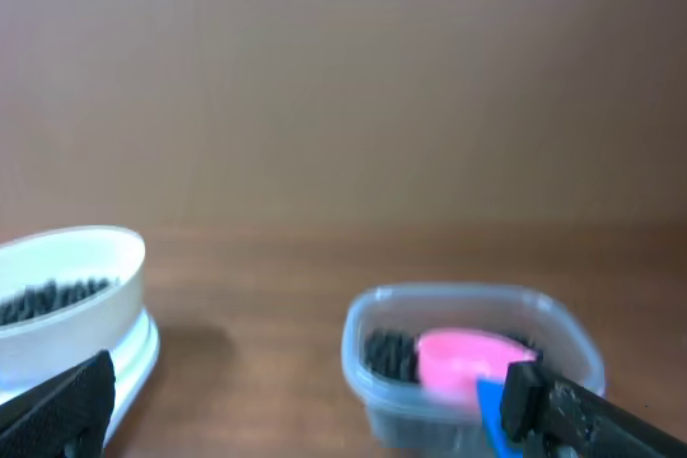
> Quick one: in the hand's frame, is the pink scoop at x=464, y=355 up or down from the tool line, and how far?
Down 13.9 cm
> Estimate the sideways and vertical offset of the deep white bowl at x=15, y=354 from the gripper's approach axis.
Left 20.6 cm, then down 12.3 cm
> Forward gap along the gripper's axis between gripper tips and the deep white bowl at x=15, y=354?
14.5 cm
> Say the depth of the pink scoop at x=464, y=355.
30.1 cm
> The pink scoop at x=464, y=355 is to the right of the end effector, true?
Yes
